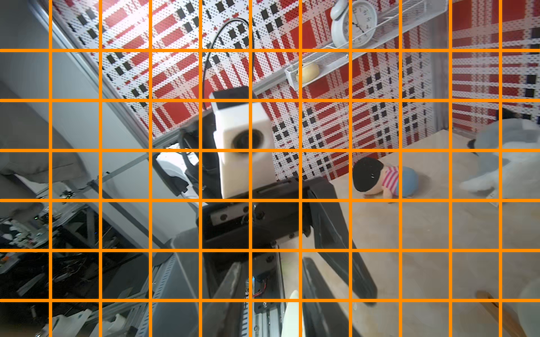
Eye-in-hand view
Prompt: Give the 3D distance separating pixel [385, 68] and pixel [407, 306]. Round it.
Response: 26 inches

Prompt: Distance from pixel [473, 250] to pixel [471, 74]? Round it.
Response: 20 inches

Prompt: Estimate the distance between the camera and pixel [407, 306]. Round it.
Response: 15 inches

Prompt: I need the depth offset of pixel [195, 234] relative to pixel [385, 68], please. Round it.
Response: -20 inches

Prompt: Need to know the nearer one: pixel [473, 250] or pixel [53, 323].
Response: Pixel [473, 250]

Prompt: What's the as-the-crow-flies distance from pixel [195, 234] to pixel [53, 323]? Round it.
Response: 36 inches

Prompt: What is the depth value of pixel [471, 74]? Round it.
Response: 23 inches

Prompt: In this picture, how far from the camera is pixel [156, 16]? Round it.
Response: 22 inches

